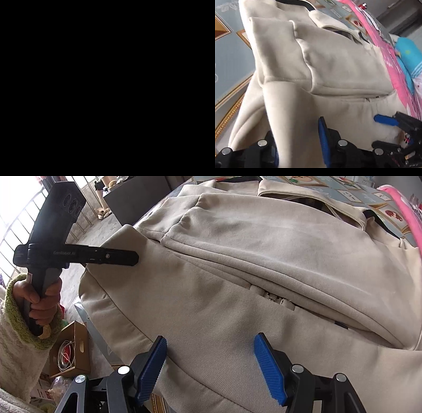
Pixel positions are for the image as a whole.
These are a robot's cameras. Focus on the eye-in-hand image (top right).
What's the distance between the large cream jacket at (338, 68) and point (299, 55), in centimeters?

10 centimeters

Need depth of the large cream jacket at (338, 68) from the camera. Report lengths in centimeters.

23 centimeters

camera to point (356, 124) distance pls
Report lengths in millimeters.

183 millimeters

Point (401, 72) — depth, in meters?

1.00 meters

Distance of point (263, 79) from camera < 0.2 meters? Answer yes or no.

Yes

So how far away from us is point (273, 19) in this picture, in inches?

6 inches

